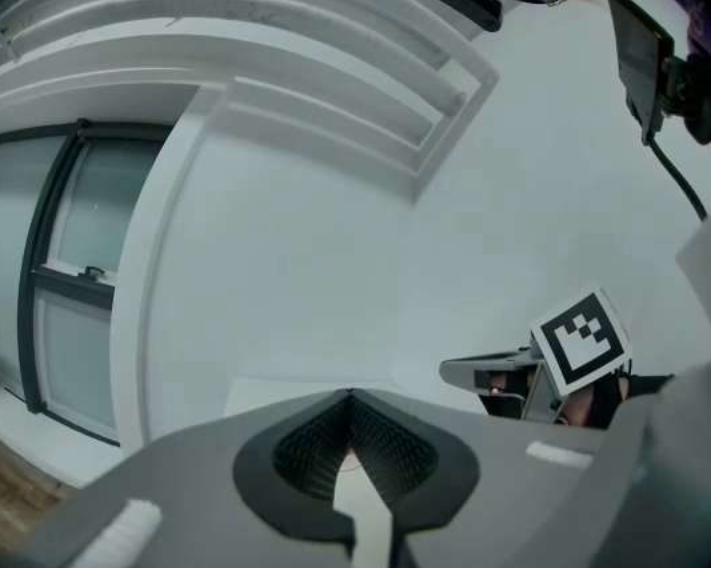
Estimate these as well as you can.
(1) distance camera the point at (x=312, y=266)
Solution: Approximately 697 mm
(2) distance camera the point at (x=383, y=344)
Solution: Approximately 801 mm
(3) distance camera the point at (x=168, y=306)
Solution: Approximately 495 mm
